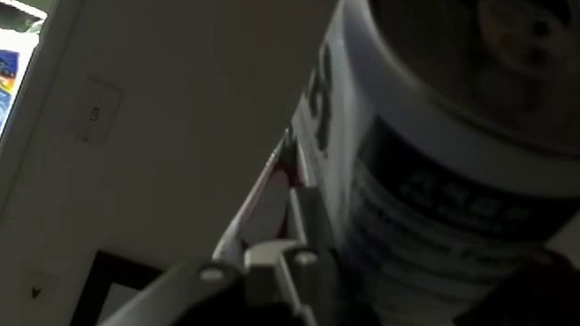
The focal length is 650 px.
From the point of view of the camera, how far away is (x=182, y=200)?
4.295 feet

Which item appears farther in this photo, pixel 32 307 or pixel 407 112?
pixel 32 307

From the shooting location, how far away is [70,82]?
4.084 feet

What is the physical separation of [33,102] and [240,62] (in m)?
0.419

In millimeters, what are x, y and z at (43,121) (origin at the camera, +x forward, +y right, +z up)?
(1236, -480, 81)

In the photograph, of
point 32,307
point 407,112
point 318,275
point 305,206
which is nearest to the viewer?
point 407,112

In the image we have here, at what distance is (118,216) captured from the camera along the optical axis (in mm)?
1279

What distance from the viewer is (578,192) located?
99 millimetres

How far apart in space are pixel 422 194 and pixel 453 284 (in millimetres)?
24

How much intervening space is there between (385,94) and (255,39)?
1.264 metres

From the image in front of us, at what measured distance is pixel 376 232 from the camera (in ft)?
0.381

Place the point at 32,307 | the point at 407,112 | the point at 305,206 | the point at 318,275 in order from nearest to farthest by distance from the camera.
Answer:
the point at 407,112
the point at 318,275
the point at 305,206
the point at 32,307

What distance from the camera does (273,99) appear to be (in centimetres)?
135.0

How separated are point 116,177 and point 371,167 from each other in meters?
1.221

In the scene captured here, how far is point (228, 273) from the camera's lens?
11.8 cm

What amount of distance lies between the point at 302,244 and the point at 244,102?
121.1 cm

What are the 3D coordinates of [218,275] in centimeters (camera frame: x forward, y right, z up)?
(11.7, -1.3, -2.0)

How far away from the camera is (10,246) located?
1.233 metres

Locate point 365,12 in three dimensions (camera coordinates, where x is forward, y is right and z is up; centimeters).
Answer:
(9.9, 1.1, 2.3)

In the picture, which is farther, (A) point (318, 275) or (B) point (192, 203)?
(B) point (192, 203)

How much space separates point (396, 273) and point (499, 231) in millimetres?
23

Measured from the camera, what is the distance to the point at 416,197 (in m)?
0.105

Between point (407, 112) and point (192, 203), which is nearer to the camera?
point (407, 112)
